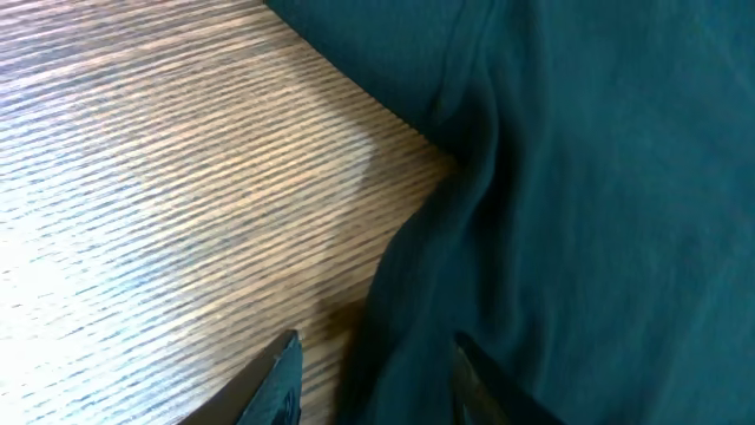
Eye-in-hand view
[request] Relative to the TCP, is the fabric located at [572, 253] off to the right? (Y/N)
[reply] Y
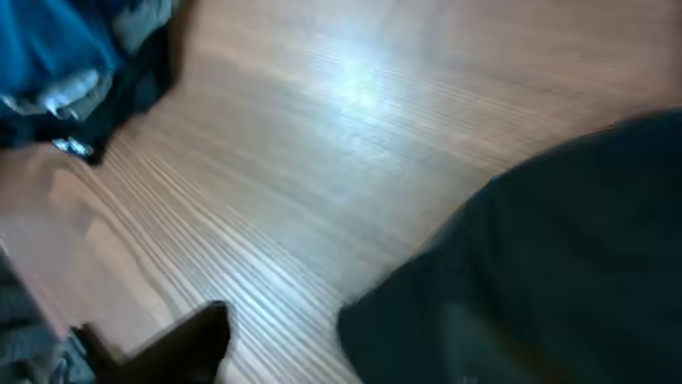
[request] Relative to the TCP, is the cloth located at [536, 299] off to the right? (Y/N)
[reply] Y
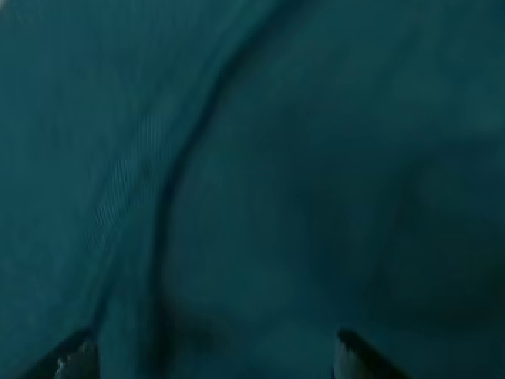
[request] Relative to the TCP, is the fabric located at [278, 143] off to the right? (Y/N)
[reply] Y
